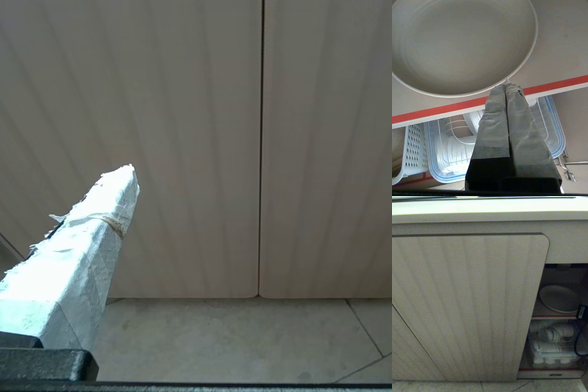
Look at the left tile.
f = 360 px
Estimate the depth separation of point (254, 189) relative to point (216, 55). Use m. 0.140 metres.
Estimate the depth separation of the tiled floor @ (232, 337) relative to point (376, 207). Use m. 0.262 metres.
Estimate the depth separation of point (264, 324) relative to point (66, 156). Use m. 0.285 metres.
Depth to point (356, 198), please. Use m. 0.479 metres.
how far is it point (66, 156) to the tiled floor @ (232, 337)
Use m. 0.508 metres.
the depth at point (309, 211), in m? 0.508 metres.
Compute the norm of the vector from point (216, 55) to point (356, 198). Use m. 0.283 metres.
